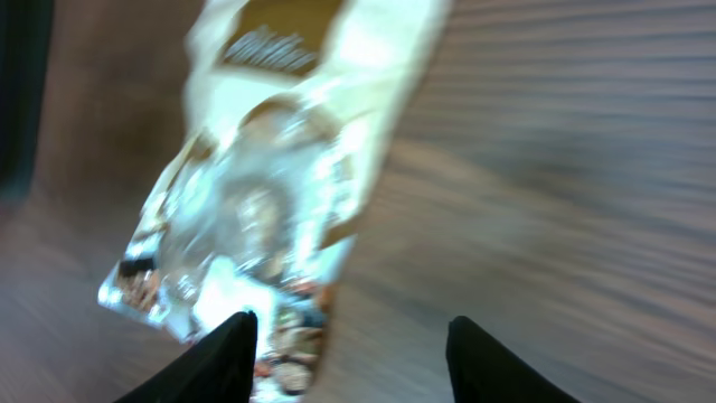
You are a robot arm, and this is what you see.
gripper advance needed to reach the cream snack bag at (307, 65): 11.3 cm
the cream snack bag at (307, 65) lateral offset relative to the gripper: left 2.4 cm
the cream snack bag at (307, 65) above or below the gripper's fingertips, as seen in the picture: above
